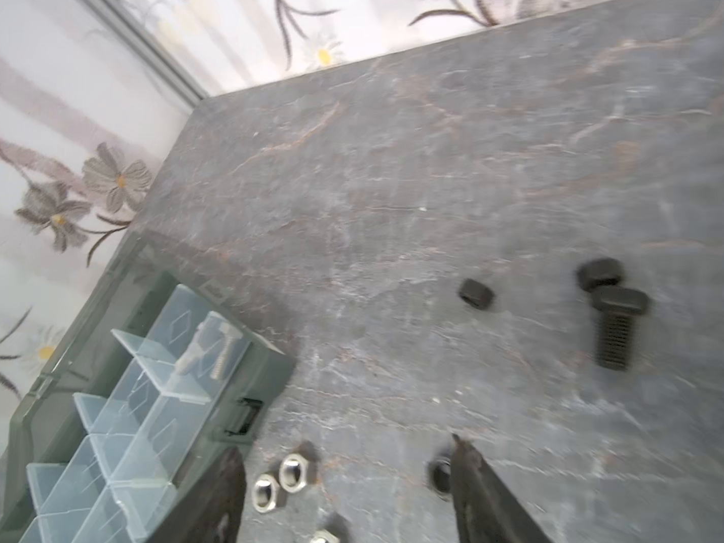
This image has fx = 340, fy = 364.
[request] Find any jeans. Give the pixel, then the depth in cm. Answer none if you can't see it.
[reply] none
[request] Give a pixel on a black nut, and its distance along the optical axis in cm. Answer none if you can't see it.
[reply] <440, 474>, 21 cm
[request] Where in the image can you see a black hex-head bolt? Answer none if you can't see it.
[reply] <614, 327>
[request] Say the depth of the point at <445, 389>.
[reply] Estimated at 23 cm.
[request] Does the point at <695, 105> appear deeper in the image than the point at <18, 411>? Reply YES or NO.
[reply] NO
